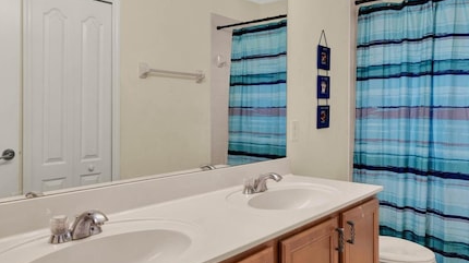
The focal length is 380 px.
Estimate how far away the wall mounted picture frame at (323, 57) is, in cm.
244.5
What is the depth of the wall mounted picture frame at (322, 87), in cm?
245.1
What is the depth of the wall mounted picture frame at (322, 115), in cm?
245.5
